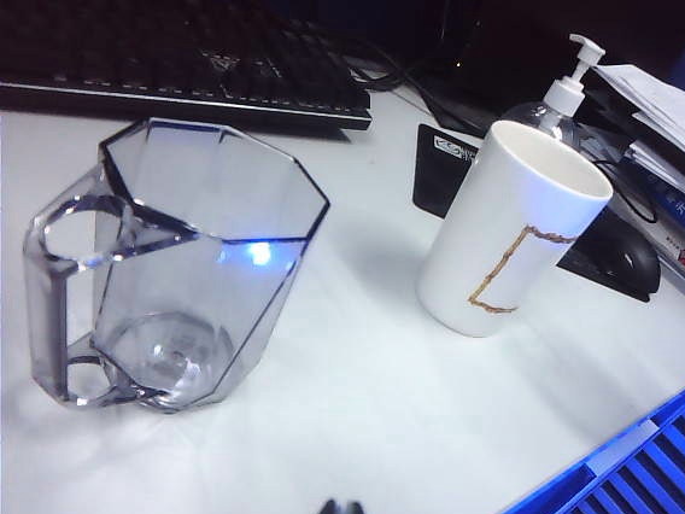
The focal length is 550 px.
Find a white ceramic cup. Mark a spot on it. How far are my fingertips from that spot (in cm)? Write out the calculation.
Where the fingertips would meet: at (342, 510), depth ≈ 9.5 cm
White ceramic cup: at (511, 228), depth ≈ 31.2 cm
Forward = object depth − fingertip depth = 31.2 − 9.5 = 21.7 cm
Right of the fingertips ≈ 7.5 cm
Down from the fingertips ≈ -7.4 cm
Total distance = √(forward² + right² + down²) = √(21.7² + 7.5² + (-7.4)²) = 24.1 cm
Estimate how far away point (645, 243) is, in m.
0.532
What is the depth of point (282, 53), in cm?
47.9
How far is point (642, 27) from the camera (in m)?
0.718
